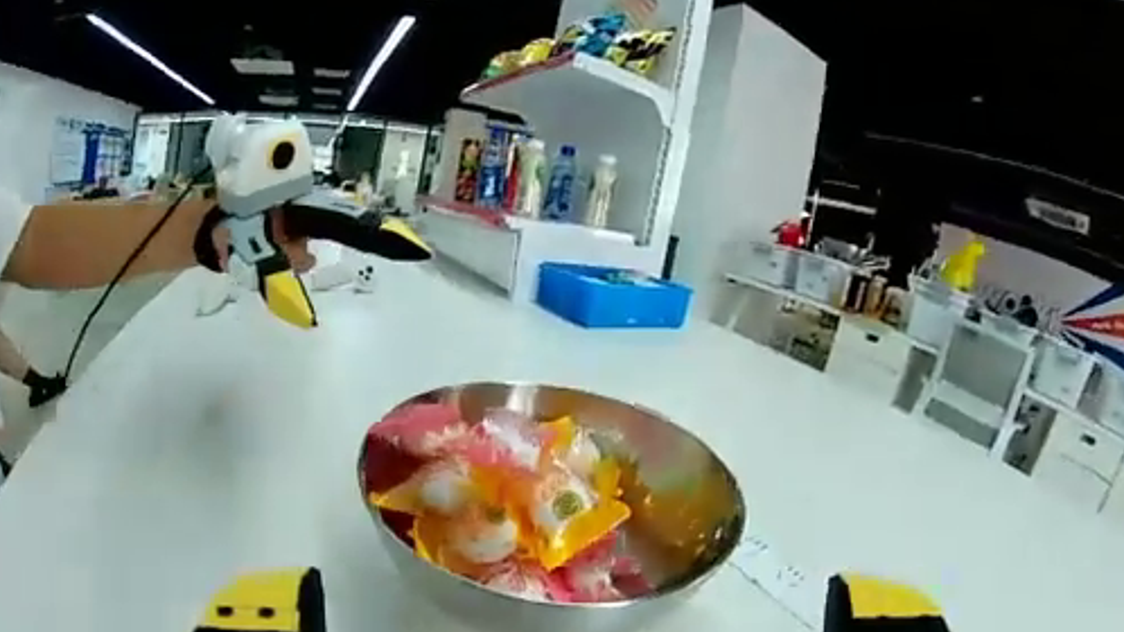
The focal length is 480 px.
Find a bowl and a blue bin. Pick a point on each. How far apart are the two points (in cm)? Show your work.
Bowl: at (680, 490), depth ≈ 28.5 cm
Blue bin: at (574, 292), depth ≈ 88.3 cm
Gap across the image ≈ 21.3 cm
Depth gap = 88.3 - 28.5 = 59.8 cm
Distance = sqrt(gap across the image^2 + depth gap^2) = sqrt(21.3^2 + 59.8^2) = 63.5 cm
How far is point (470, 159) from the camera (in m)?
1.347
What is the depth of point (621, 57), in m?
0.963
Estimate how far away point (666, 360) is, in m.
0.776
